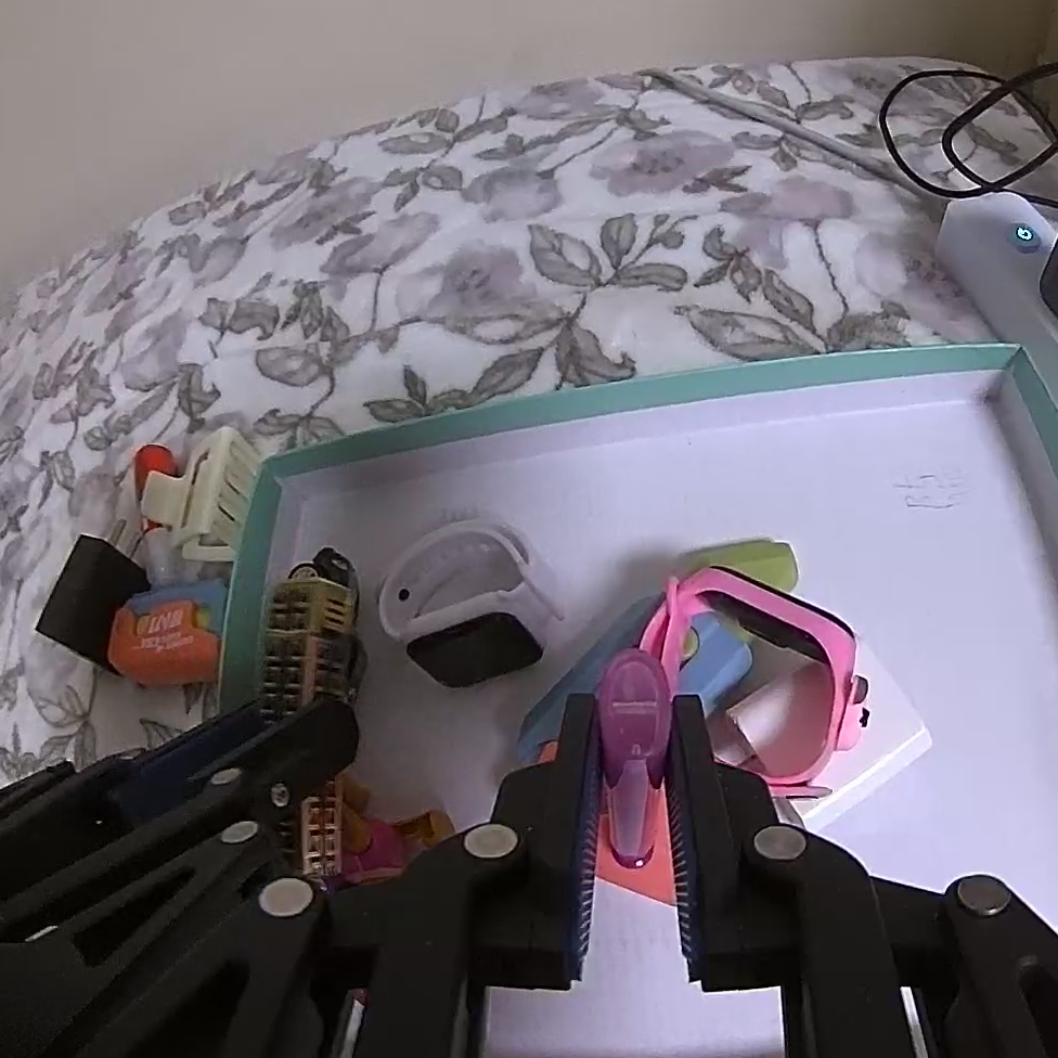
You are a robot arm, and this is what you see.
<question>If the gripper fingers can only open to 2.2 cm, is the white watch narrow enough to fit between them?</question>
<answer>Nope.</answer>
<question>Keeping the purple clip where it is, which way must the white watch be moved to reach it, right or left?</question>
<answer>Right.</answer>
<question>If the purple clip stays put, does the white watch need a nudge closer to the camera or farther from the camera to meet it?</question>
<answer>Closer.</answer>
